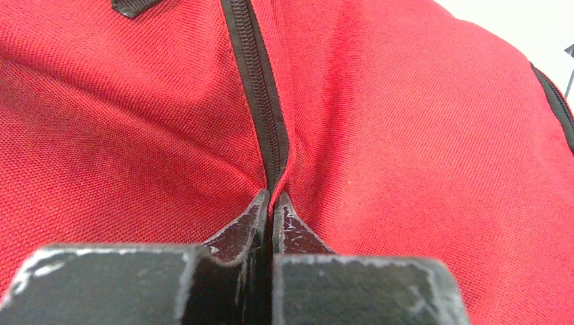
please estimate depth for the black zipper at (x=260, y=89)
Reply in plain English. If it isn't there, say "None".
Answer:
From the lens, the black zipper at (x=260, y=89) is about 143 mm away.
